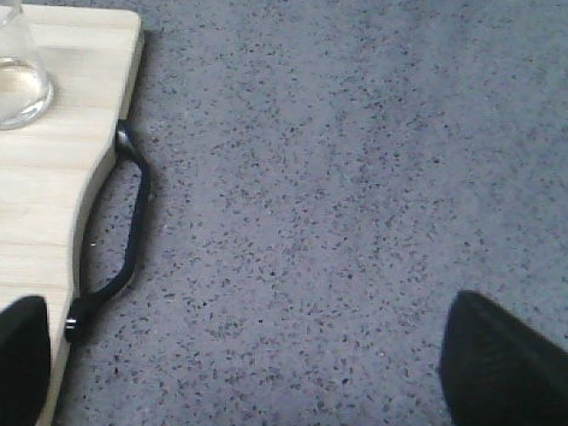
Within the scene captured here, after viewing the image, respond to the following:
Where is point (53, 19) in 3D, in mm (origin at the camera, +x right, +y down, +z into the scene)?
(-130, -109, 322)

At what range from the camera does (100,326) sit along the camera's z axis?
9.76 inches

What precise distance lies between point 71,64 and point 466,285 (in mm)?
226

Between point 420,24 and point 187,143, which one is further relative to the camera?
point 420,24

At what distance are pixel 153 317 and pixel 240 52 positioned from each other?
170 millimetres

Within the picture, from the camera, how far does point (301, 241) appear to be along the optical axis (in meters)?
0.277

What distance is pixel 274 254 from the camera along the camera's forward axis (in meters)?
0.273

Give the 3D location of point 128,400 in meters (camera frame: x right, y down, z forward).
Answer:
(-0.061, 0.072, 0.233)

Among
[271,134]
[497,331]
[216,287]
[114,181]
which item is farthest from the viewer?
[271,134]

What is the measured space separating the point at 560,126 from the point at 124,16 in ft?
0.819

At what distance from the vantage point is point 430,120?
0.324 m

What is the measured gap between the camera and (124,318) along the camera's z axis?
251 mm

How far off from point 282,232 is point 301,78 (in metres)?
0.103

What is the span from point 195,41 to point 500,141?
0.182m

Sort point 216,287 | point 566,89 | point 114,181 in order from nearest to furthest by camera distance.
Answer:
point 216,287, point 114,181, point 566,89

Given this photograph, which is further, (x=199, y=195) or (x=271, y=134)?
(x=271, y=134)

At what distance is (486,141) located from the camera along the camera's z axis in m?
0.319

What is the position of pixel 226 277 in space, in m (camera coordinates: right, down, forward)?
(-0.026, 0.029, 0.265)

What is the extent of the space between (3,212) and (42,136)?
4.4 cm

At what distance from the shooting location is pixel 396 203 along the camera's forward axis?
293 millimetres

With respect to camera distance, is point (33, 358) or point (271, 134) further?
point (271, 134)

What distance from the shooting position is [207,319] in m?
0.253

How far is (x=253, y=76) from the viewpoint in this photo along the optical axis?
0.333 m
